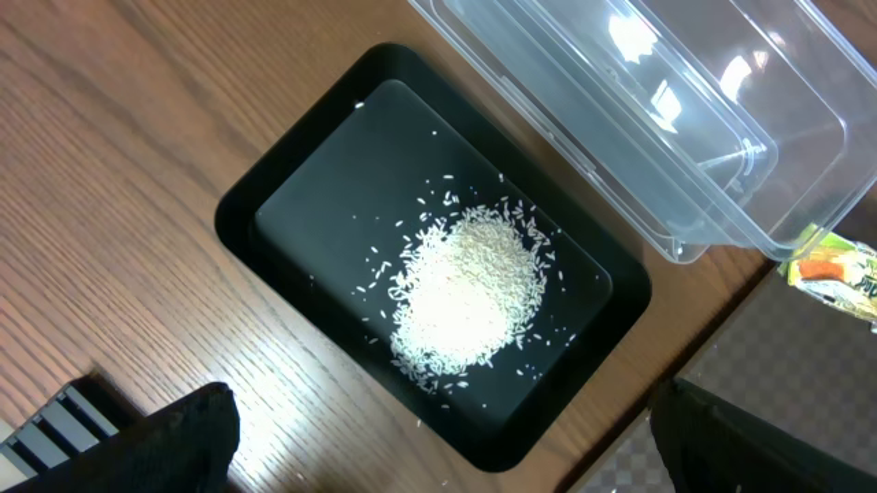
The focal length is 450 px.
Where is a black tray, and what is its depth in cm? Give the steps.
Location: (391, 134)
Edges: (295, 126), (579, 387)
Apparent size = √((579 - 295)² + (387 - 126)²) = 386 px
Actual size ≈ 28.7 cm
Depth = focal length · actual size / apparent size = 450 · 28.7 / 386 = 33.5 cm
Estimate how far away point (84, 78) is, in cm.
33.0
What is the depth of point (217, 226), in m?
0.313
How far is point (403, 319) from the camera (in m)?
0.342
